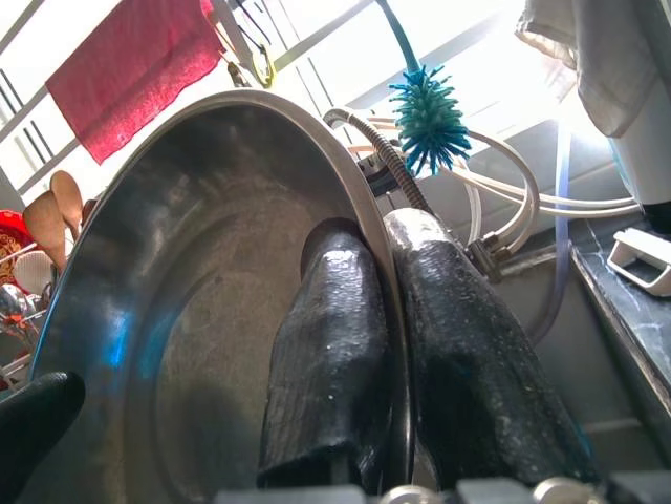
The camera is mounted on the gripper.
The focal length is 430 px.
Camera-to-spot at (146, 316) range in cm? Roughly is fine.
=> 20 cm
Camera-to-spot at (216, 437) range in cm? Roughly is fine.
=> 16 cm
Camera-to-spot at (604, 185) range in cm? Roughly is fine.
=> 43 cm
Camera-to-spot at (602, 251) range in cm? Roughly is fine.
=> 37 cm
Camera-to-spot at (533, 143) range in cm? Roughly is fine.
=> 45 cm
